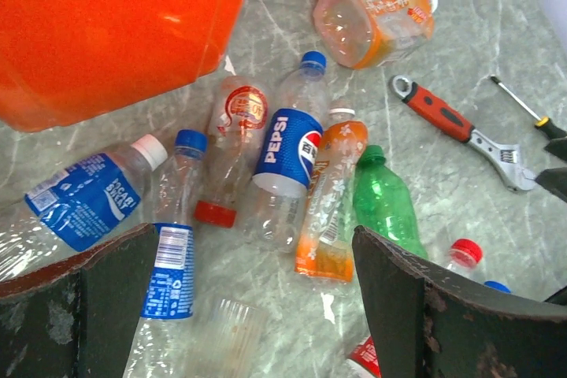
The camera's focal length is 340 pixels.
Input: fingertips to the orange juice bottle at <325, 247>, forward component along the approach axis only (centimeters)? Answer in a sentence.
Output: Along the tool axis, the orange juice bottle at <325, 247> sits beyond the tool tip by 9.1 cm.
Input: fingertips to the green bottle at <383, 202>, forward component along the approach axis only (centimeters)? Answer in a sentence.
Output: Along the tool axis, the green bottle at <383, 202> sits beyond the tool tip by 13.5 cm.
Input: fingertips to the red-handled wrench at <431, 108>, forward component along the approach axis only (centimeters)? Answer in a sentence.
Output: Along the tool axis, the red-handled wrench at <431, 108> sits beyond the tool tip by 29.5 cm.
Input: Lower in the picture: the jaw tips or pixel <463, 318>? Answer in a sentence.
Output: Pixel <463, 318> is lower in the picture.
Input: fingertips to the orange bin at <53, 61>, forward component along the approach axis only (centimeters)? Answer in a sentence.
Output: Along the tool axis, the orange bin at <53, 61> sits beyond the tool tip by 14.5 cm.
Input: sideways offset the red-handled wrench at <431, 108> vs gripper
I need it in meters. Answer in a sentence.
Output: Measured left/right from the fingertips, the red-handled wrench at <431, 108> sits 0.224 m right.
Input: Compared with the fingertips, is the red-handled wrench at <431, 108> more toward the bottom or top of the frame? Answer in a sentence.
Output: The red-handled wrench at <431, 108> is closer to the top edge than the fingertips.
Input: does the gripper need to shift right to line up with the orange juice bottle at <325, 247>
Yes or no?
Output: Yes.
